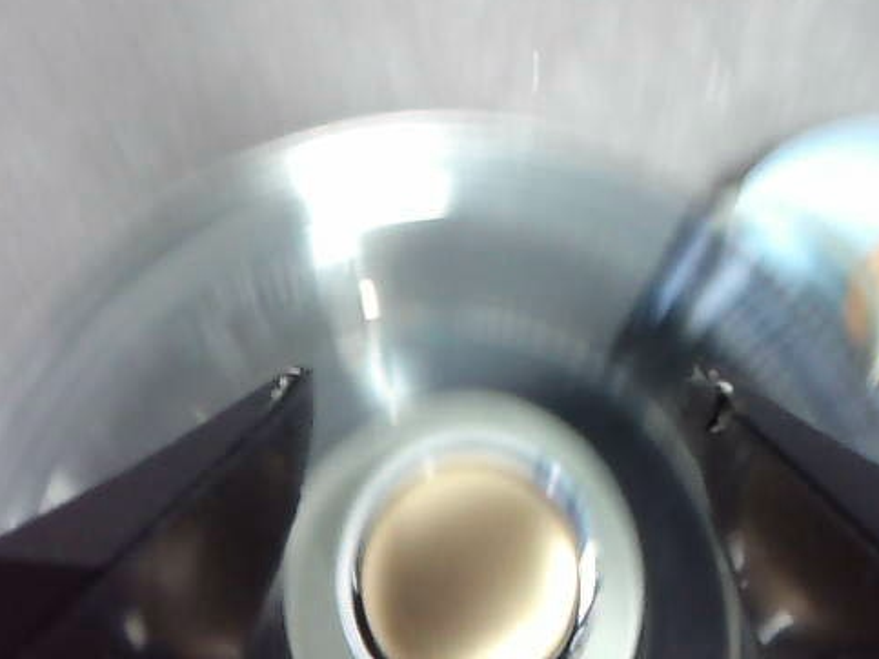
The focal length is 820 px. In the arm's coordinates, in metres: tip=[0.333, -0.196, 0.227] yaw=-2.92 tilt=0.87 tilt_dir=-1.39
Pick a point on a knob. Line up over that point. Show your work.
Knob: at (461, 570)
Where the gripper would land: (494, 439)
Error right in the image ≈ -0.006 m
Error up in the image ≈ -0.023 m
Image right, in the arm's axes = (cos(yaw), sin(yaw)) = (cos(-2.92), sin(-2.92)) = (-0.976, -0.220)
Image up, in the arm's axes = (-sin(yaw), cos(yaw)) = (0.220, -0.976)
Move = error right × image right + error up × image up = -0.006 × (-0.976, -0.220) + (-0.023) × (0.220, -0.976) = (0.001, 0.024) m
New position = tip + move = (0.333, -0.196) + (0.001, 0.024) = (0.334, -0.172) m
Length of the move = √(0.001² + 0.024²) = 0.024 m
Already lined up (within 0.02 m)? 0.024 ≥ 0.02, so no
